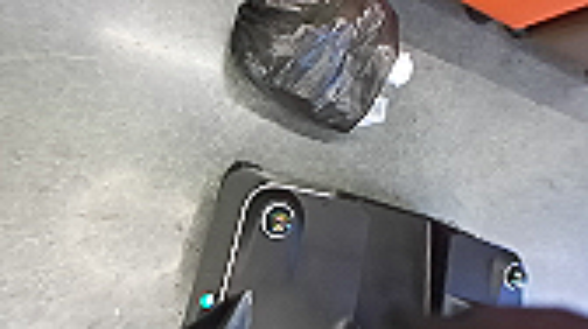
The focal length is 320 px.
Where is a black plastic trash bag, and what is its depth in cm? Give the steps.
Position in the image: (309, 64)
Edge pixels: (243, 66), (393, 66)
Size in the image = 393 - 243 = 150 px
Physical size ≈ 30.2 cm
Distance = focal length · physical size / size in the image = 320 · 30.2 / 150 = 64.4 cm
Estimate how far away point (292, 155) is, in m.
0.81
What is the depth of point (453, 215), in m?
1.02
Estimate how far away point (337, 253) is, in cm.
53.2
